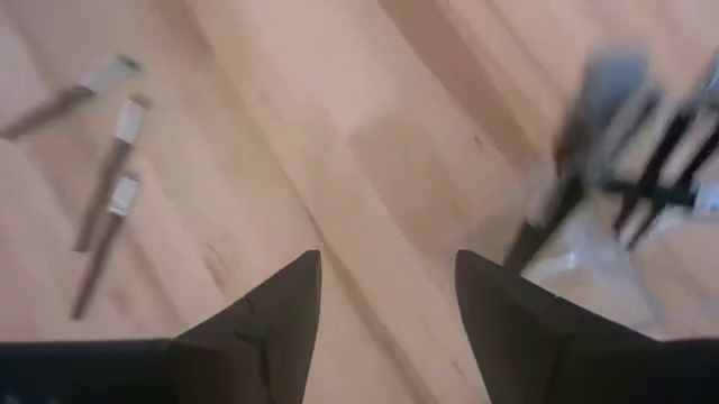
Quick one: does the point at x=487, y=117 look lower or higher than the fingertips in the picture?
higher
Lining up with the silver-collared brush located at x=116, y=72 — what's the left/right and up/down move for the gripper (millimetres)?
192 millimeters left, then 53 millimeters up
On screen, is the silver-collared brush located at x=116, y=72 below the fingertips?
no
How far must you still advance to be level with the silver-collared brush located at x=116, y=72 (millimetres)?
194 millimeters
